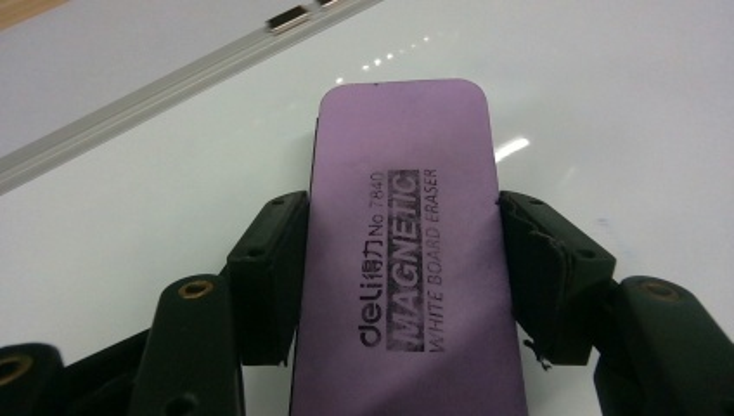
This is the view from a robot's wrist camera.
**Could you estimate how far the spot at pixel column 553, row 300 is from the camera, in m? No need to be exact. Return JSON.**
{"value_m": 0.07}

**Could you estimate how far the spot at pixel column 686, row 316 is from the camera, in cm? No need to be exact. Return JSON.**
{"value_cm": 6}

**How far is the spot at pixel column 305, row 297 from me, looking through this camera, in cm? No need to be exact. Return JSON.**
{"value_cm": 8}

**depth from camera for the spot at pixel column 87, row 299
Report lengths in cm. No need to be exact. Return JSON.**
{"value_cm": 13}

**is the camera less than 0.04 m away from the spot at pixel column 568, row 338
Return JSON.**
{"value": false}

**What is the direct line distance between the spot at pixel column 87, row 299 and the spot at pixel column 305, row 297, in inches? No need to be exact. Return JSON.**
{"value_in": 4}

